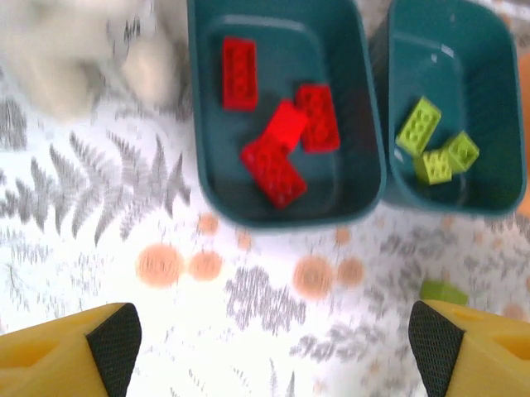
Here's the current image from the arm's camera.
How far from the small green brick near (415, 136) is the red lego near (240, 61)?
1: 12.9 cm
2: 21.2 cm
2
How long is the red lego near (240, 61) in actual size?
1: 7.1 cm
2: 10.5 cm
1
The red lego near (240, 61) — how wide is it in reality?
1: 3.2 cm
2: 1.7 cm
1
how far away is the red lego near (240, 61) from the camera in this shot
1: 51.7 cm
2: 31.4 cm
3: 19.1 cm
2
